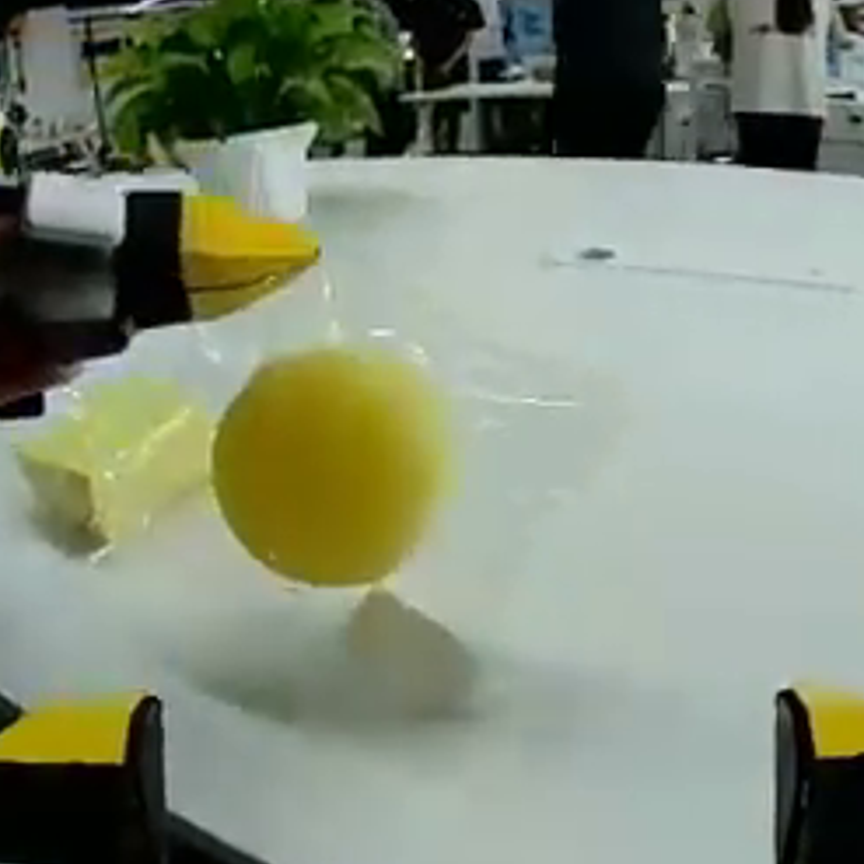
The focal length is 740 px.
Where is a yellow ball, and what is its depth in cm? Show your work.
Position in the image: (330, 470)
Opposite edges: (215, 466), (445, 466)
Apparent size = 445 - 215 = 230 px
True size: about 7.7 cm
Distance from the camera = focal length * true size / apparent size = 740 * 7.7 / 230 = 24.8 cm
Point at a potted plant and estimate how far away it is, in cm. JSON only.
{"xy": [229, 85], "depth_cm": 77.2}
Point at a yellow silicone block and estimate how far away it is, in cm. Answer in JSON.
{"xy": [120, 459], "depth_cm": 31.9}
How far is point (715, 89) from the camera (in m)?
2.838
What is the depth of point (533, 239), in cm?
74.4
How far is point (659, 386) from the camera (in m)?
0.434
